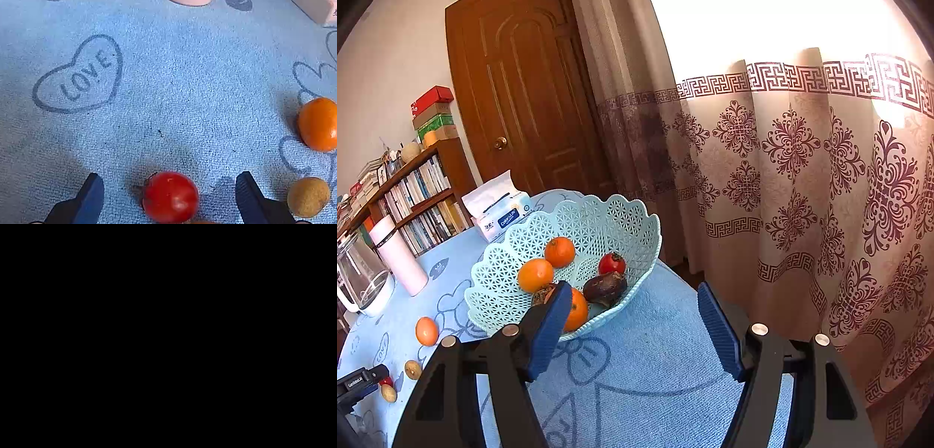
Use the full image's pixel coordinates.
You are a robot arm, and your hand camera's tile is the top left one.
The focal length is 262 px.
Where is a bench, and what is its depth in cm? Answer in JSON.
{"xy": [2, 93], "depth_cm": 15.3}
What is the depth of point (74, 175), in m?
0.132
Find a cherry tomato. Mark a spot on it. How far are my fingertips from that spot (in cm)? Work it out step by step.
Where the fingertips would meet: at (169, 177), depth ≈ 13.1 cm
Cherry tomato: at (170, 197), depth ≈ 11.4 cm
Ahead = object depth − fingertip depth = 11.4 − 13.1 = -1.7 cm
Right of the fingertips ≈ 0.1 cm
Down from the fingertips ≈ 0.5 cm
Total distance = √(ahead² + right² + down²) = √((-1.7)² + 0.1² + 0.5²) = 1.8 cm
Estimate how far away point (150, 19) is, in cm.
23.7
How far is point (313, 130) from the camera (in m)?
0.165
